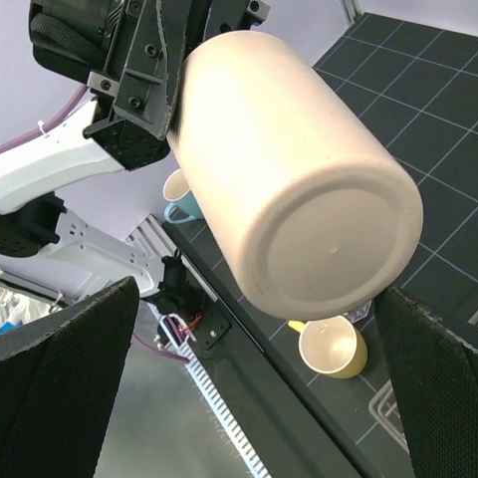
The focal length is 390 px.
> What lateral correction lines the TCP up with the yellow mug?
3.9 inches to the right.
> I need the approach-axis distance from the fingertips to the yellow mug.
5.8 inches.
